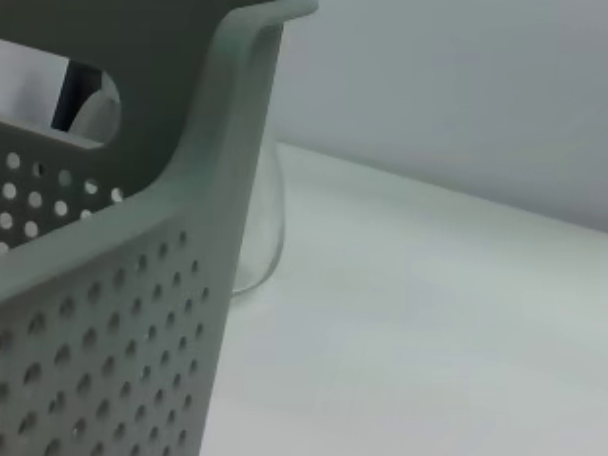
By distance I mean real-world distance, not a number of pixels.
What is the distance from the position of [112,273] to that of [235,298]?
0.380 meters

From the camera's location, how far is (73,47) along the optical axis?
1.185ft

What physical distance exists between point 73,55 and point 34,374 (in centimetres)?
16.0

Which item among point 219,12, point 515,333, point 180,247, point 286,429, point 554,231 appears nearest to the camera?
point 180,247

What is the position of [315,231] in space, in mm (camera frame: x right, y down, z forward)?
(7, 2, 742)

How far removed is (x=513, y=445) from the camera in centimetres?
51.9

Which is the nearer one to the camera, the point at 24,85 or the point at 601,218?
the point at 24,85

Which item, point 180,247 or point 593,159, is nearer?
point 180,247

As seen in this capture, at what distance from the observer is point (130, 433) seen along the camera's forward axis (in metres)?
0.277

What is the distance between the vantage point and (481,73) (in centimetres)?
87.6

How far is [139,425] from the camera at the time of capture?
282 mm

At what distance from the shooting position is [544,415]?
21.69 inches

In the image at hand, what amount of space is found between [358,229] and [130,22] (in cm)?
42.4

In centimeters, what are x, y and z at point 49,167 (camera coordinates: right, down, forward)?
(-8.1, -1.9, 37.7)

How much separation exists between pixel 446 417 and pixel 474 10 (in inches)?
16.36

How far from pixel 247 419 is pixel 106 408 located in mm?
245

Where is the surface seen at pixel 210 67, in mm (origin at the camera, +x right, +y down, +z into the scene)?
(-21, -35, 259)

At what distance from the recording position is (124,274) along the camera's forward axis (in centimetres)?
24.8

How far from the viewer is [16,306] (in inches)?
7.97

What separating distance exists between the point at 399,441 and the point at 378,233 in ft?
0.878

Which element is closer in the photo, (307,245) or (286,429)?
(286,429)

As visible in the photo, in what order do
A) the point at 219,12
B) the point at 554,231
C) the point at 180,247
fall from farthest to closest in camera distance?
the point at 554,231 → the point at 219,12 → the point at 180,247

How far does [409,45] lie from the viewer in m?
0.888
